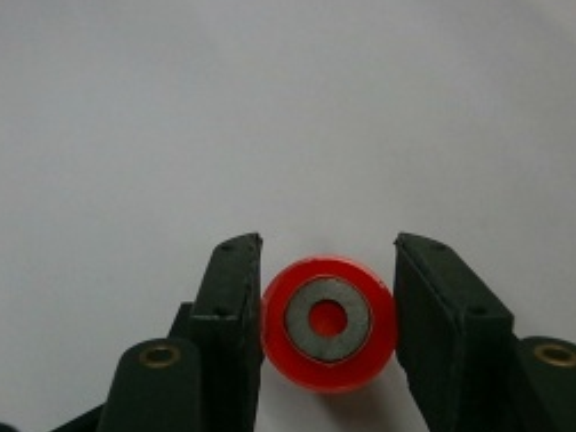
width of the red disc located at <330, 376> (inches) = 0.9
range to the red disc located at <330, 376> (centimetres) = 9.0
